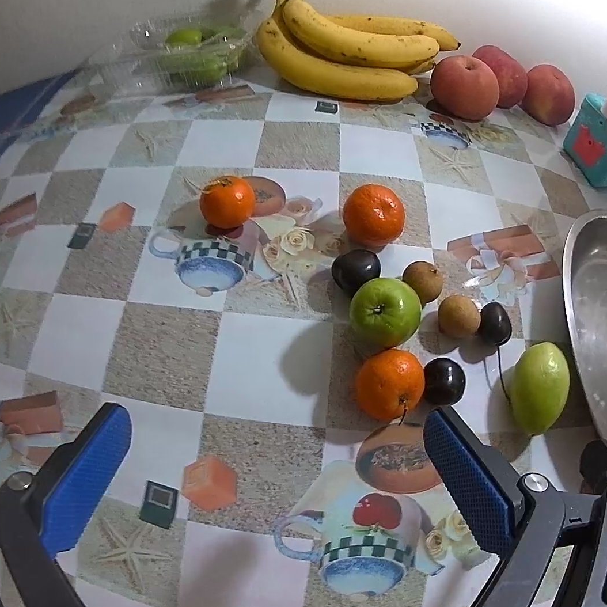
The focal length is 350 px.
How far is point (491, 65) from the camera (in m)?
0.276
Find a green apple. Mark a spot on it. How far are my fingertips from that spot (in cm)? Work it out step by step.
Where the fingertips would meet: at (273, 394), depth ≈ 13.1 cm
Green apple: at (384, 313), depth ≈ 16.1 cm
Ahead = object depth - fingertip depth = 16.1 - 13.1 = 3.0 cm
Right of the fingertips ≈ 5.2 cm
Down from the fingertips ≈ -2.9 cm
Distance = √(ahead² + right² + down²) = √(3.0² + 5.2² + (-2.9)²) = 6.7 cm
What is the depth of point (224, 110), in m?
0.301
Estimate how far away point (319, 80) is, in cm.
29.1
